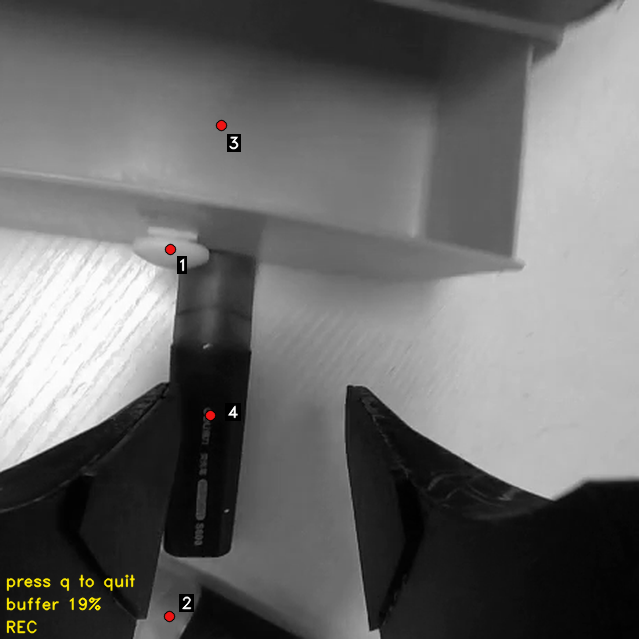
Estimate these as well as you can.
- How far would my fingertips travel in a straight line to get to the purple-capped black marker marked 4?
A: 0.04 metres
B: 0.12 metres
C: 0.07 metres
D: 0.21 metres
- A: 0.04 metres
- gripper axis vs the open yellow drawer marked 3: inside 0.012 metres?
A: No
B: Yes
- A: No
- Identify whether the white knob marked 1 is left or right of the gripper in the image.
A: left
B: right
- A: left
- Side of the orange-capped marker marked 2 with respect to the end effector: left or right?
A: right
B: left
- B: left
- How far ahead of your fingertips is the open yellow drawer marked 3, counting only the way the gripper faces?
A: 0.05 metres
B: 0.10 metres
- B: 0.10 metres
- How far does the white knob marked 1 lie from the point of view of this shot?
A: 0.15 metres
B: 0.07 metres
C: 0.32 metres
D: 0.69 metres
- A: 0.15 metres
